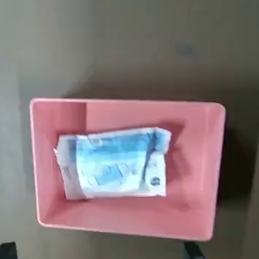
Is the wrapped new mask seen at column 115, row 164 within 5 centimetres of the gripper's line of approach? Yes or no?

yes

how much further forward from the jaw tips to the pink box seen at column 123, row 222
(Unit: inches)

The along-axis distance from the fingertips to the pink box seen at column 123, row 222 works out to 14.8 inches.

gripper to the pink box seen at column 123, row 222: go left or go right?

Compared with the jaws, the pink box seen at column 123, row 222 is off to the right.

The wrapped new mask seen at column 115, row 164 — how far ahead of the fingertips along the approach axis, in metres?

Looking down the gripper's axis, the fingertips are behind the wrapped new mask seen at column 115, row 164 by 0.409 metres.

